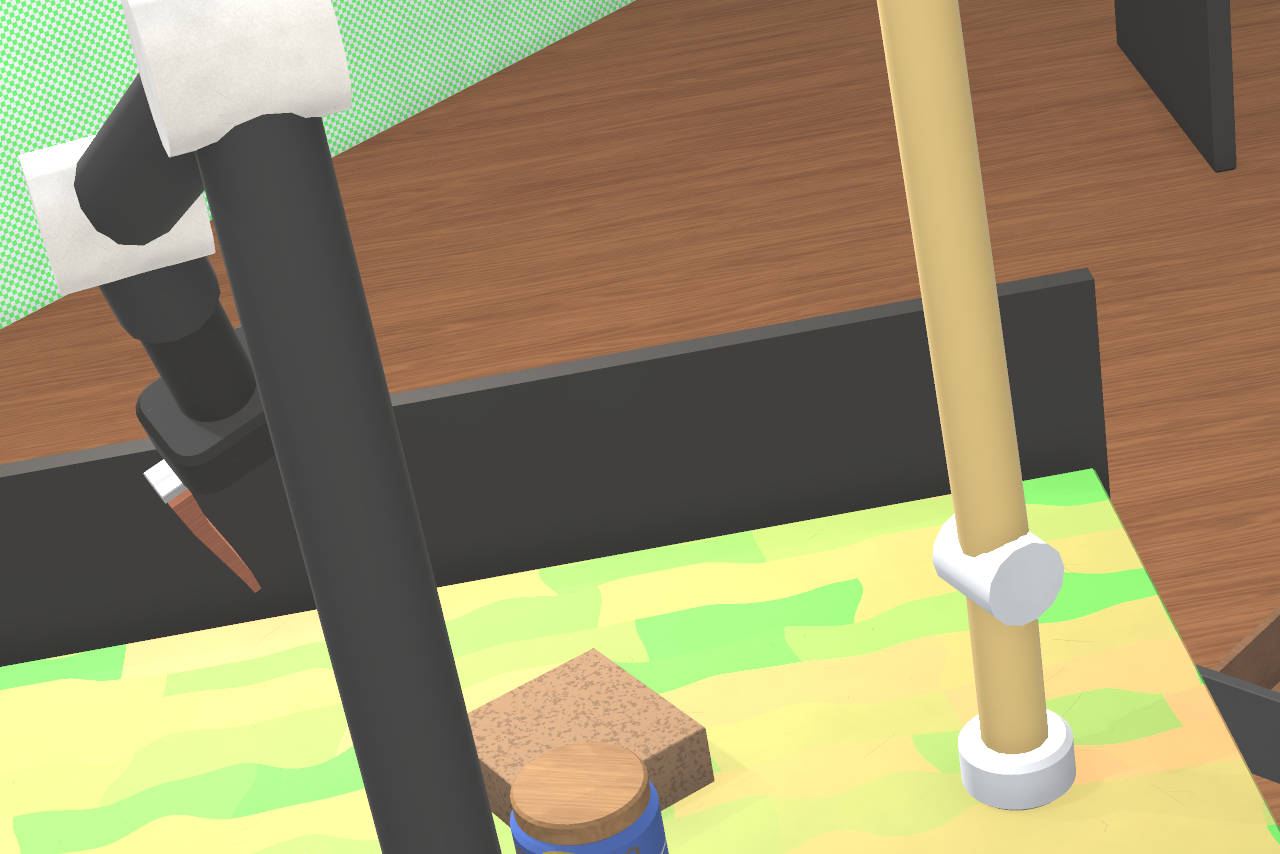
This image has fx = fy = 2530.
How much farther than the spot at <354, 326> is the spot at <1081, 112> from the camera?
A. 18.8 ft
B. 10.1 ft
B
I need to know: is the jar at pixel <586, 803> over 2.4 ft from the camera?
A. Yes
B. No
A
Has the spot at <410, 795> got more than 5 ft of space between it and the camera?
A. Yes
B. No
B
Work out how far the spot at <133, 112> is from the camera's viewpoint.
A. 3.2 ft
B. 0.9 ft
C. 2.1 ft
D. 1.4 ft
A
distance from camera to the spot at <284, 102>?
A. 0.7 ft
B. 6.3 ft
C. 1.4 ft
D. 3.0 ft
D
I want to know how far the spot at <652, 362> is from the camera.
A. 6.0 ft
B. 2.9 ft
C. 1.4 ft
A
